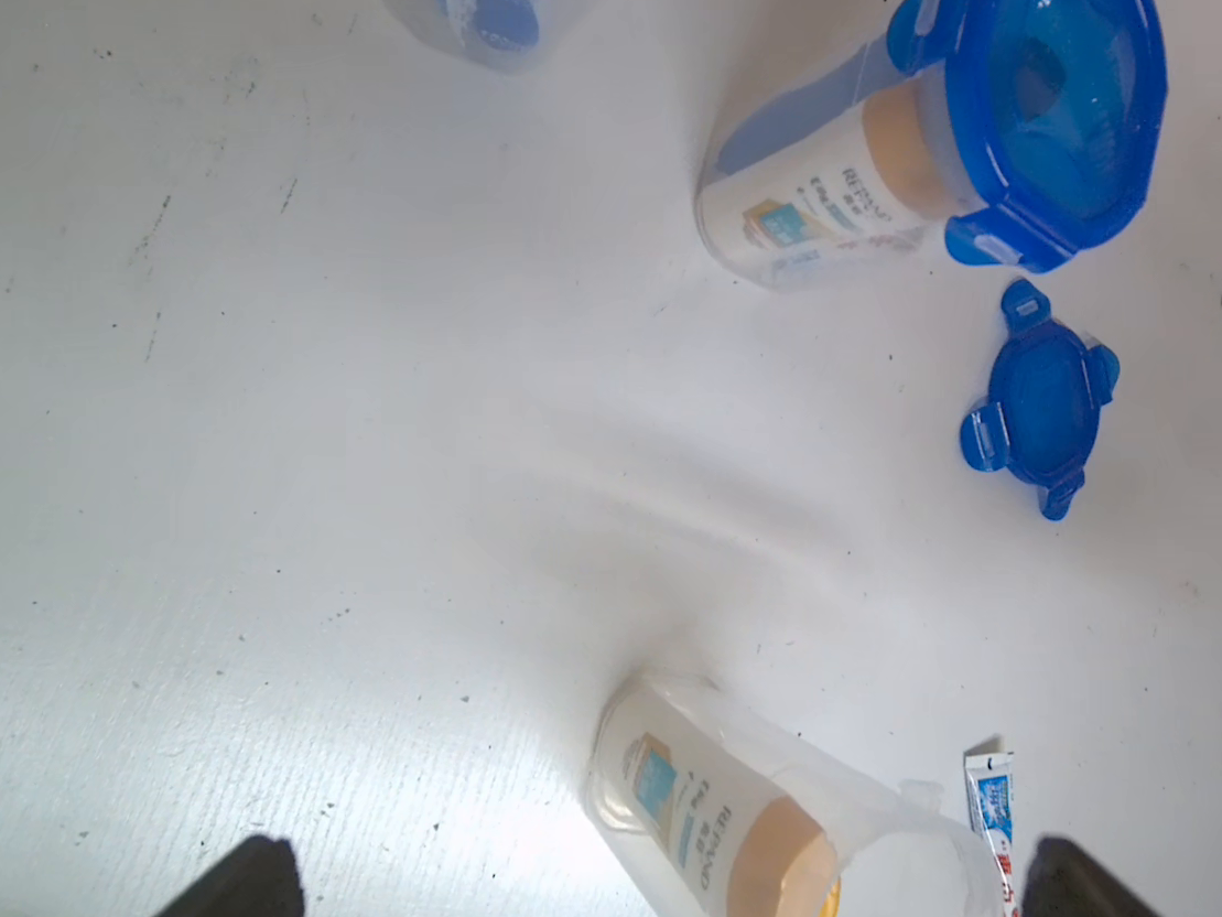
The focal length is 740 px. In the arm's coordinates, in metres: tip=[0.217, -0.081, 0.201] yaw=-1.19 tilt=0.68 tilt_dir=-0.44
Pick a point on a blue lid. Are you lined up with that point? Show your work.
Blue lid: at (1034, 7)
Where the gripper would land if lowered straight down: (385, 603)
Error right in the image ≈ 0.151 m
Error up in the image ≈ 0.167 m
Image right, in the arm's axes = (cos(yaw), sin(yaw)) = (cos(-1.19), sin(-1.19)) = (0.372, -0.928)
Image up, in the arm's axes = (-sin(yaw), cos(yaw)) = (0.928, 0.372)
Move = error right × image right + error up × image up = 0.151 × (0.372, -0.928) + 0.167 × (0.928, 0.372) = (0.211, -0.078) m
Target = tip + move = (0.217, -0.081) + (0.211, -0.078) = (0.428, -0.159) m
Length of the move = √(0.211² + (-0.078)²) = 0.225 m
Lined up (within 0.02 m)? 0.225 ≥ 0.02, so no
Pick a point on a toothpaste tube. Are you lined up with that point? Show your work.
Toothpaste tube: at (990, 765)
Where the gripper would land if lowered straight down: (385, 603)
Error right in the image ≈ 0.314 m
Error up in the image ≈ -0.116 m
Image right, in the arm's axes = (cos(yaw), sin(yaw)) = (cos(-1.19), sin(-1.19)) = (0.372, -0.928)
Image up, in the arm's axes = (-sin(yaw), cos(yaw)) = (0.928, 0.372)
Move = error right × image right + error up × image up = 0.314 × (0.372, -0.928) + (-0.116) × (0.928, 0.372) = (0.009, -0.335) m
Target = tip + move = (0.217, -0.081) + (0.009, -0.335) = (0.226, -0.416) m
Length of the move = √(0.009² + (-0.335)²) = 0.335 m
Lined up (within 0.02 m)? 0.335 ≥ 0.02, so no
